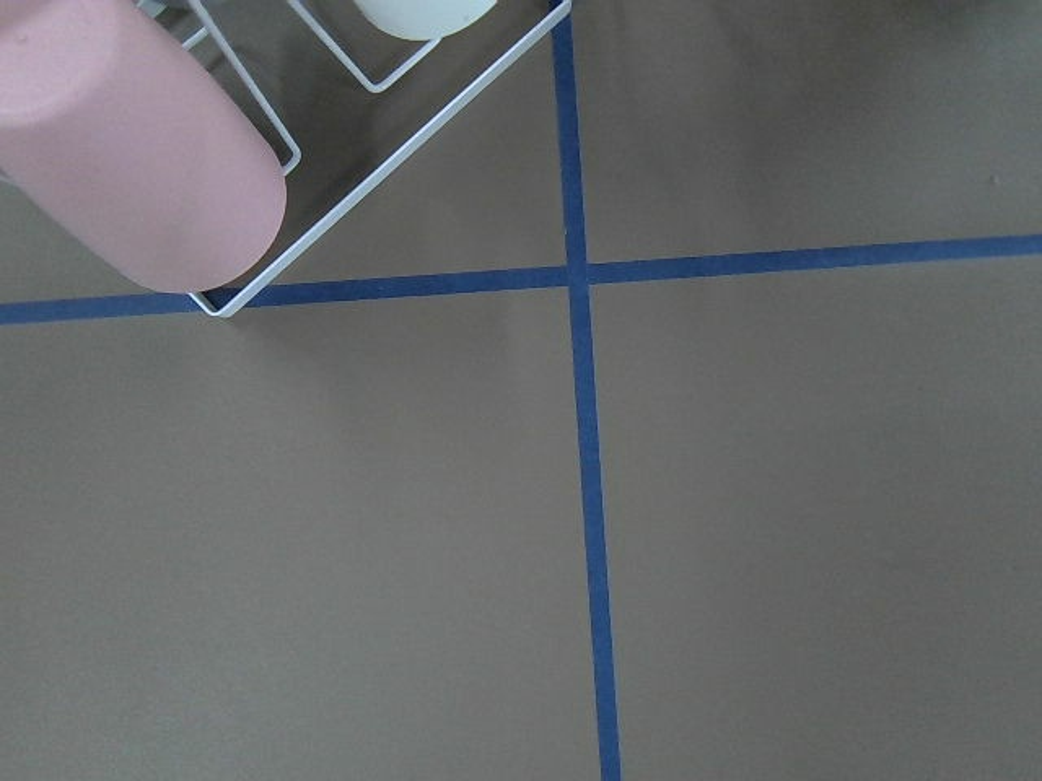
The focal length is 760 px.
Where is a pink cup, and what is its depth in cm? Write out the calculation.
Location: (127, 145)
Opposite edges: (48, 211), (196, 62)
Size in pixels = sqrt((196 - 48)^2 + (211 - 62)^2) = 210 px
Actual size: about 6.8 cm
Depth = focal length * actual size / size in pixels = 760 * 6.8 / 210 = 24.6 cm
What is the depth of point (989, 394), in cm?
37.1
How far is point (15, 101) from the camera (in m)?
0.206
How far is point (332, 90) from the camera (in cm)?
35.7
